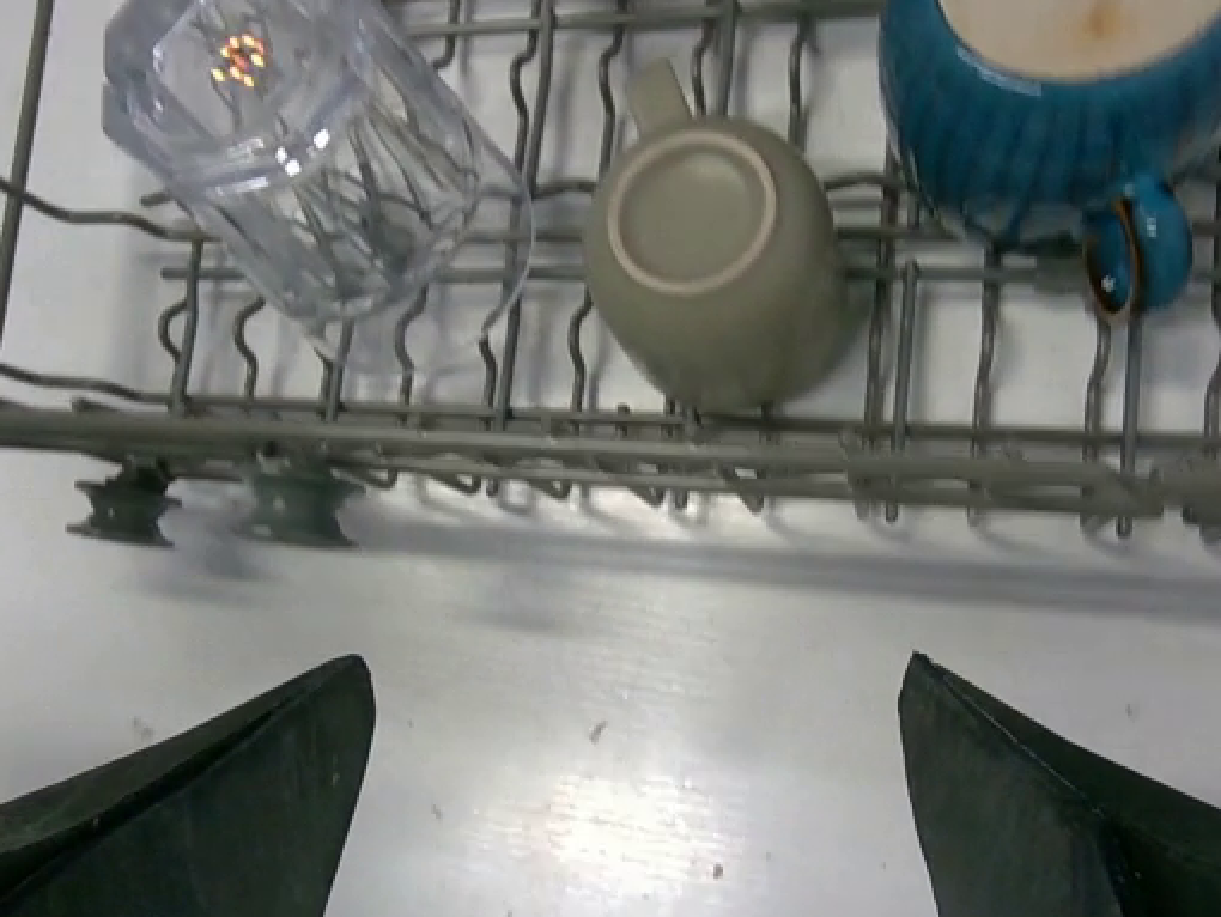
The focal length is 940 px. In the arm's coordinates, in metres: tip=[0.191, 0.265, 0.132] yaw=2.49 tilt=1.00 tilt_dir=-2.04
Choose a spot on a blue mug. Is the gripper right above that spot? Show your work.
Blue mug: pixel (1066, 87)
Where the gripper would land: (773, 675)
Gap right in the picture ≈ 0.075 m
Gap up in the picture ≈ 0.121 m
Picture right, in the arm's axes = (cos(yaw), sin(yaw)) = (cos(2.49), sin(2.49)) = (-0.795, 0.606)
Picture up, in the arm's axes = (-sin(yaw), cos(yaw)) = (-0.606, -0.795)
Move = gap right × picture right + gap up × picture up = 0.075 × (-0.795, 0.606) + 0.121 × (-0.606, -0.795) = (-0.133, -0.051) m
Goal = tip + move = (0.191, 0.265) + (-0.133, -0.051) = (0.058, 0.214) m
Distance to move = √((-0.133)² + (-0.051)²) = 0.142 m
Lined up (within 0.02 m)? 0.142 ≥ 0.02, so no
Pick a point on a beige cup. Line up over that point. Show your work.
Beige cup: pixel (714, 252)
Where the gripper would land: (773, 675)
Gap right in the picture ≈ -0.001 m
Gap up in the picture ≈ 0.096 m
Picture right, in the arm's axes = (cos(yaw), sin(yaw)) = (cos(2.49), sin(2.49)) = (-0.795, 0.606)
Picture up, in the arm's axes = (-sin(yaw), cos(yaw)) = (-0.606, -0.795)
Move = gap right × picture right + gap up × picture up = -0.001 × (-0.795, 0.606) + 0.096 × (-0.606, -0.795) = (-0.057, -0.077) m
Goal = tip + move = (0.191, 0.265) + (-0.057, -0.077) = (0.134, 0.188) m
Distance to move = √((-0.057)² + (-0.077)²) = 0.096 m
Already lined up (within 0.02 m)? 0.096 ≥ 0.02, so no
